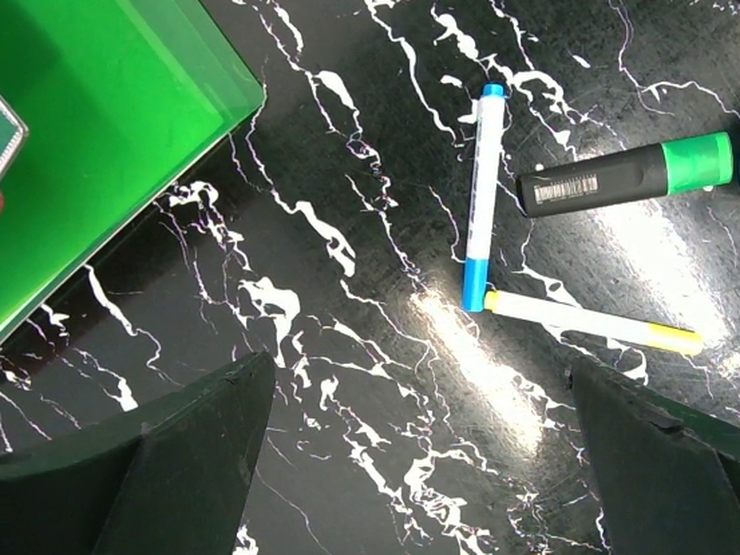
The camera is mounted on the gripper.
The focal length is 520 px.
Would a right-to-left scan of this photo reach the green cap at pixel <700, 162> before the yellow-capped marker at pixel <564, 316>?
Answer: yes
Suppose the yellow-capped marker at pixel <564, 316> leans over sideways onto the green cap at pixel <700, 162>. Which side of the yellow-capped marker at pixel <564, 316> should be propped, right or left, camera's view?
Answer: right
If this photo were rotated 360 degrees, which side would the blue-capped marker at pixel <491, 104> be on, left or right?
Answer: right
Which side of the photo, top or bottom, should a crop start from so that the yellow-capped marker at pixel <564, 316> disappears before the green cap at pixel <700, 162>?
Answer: bottom
